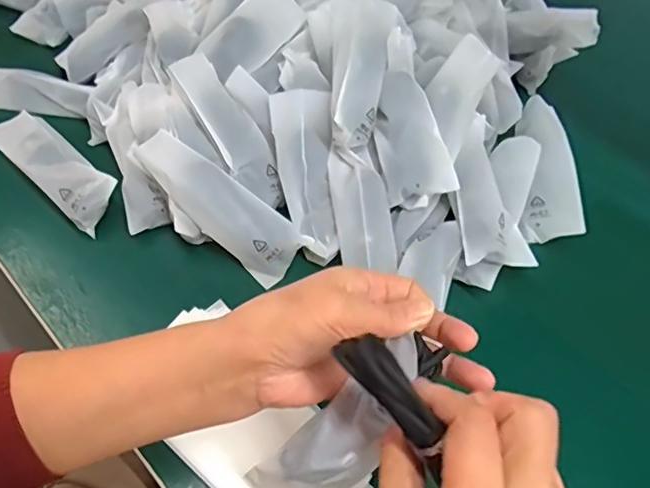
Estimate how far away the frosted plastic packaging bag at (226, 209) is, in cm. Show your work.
Edge pixels: (149, 139), (288, 266)
Actual span ≈ 15.2 cm
Apparent span = √((288 - 149)² + (266 - 139)²) = 188 px
Focal length ≈ 560 px
Depth = focal length · actual span / apparent span = 560 · 15.2 / 188 = 45.3 cm
